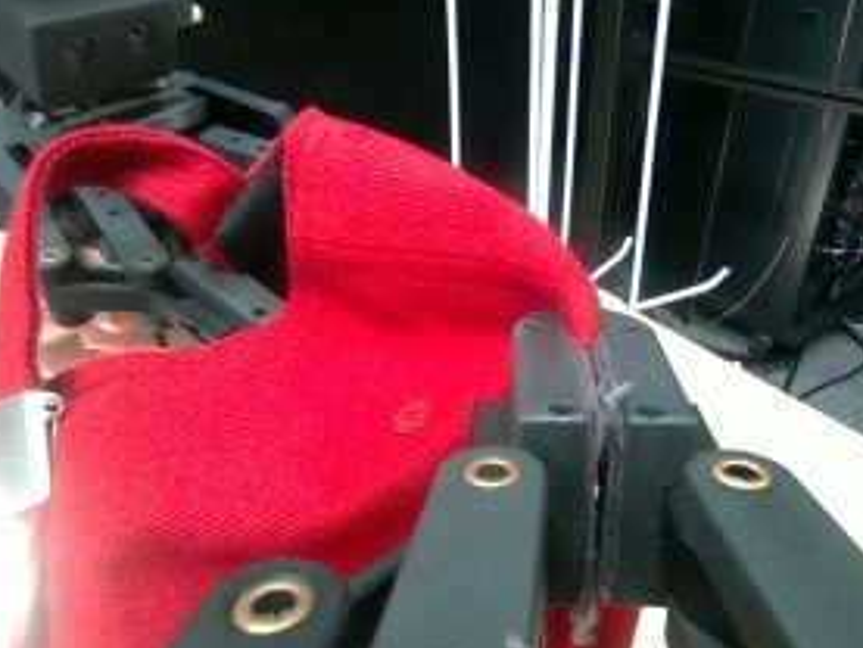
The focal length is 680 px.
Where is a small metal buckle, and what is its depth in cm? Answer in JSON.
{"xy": [20, 431], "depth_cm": 10.8}
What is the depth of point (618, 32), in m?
1.510
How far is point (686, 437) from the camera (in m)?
0.076
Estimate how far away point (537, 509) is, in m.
0.062
